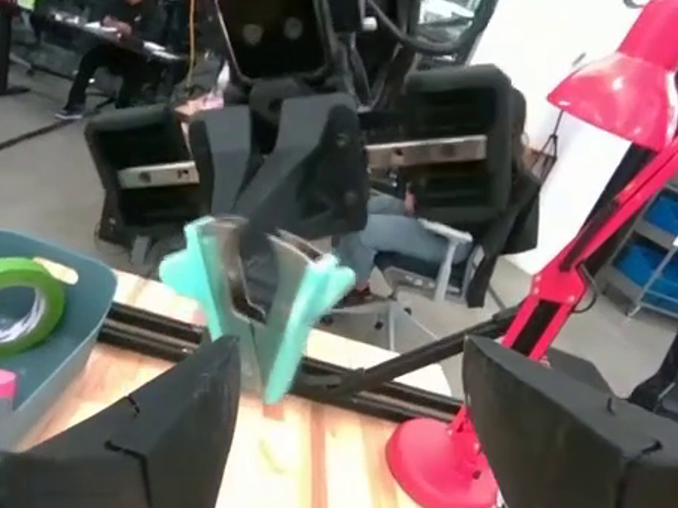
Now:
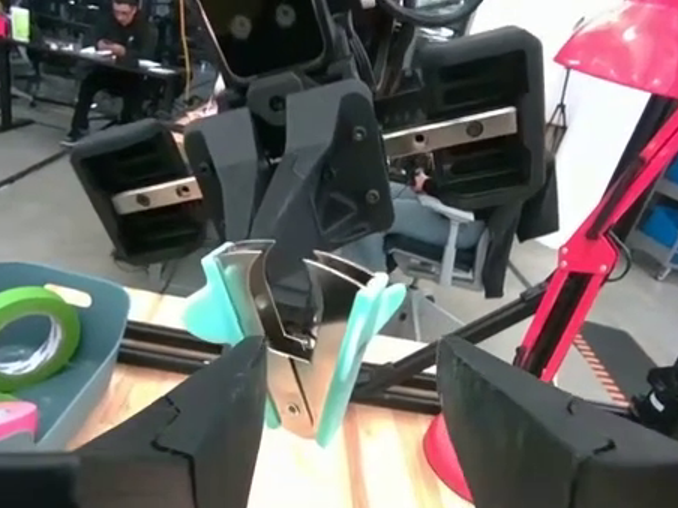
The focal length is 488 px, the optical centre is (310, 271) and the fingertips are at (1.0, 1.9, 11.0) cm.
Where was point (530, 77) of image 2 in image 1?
[498, 112]
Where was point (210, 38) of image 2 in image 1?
[224, 38]
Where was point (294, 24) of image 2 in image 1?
[301, 37]
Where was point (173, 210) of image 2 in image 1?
[171, 190]
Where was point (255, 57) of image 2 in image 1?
[262, 62]
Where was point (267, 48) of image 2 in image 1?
[274, 55]
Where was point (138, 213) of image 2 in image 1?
[139, 189]
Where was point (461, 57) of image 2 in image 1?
[440, 86]
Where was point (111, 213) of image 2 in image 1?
[115, 186]
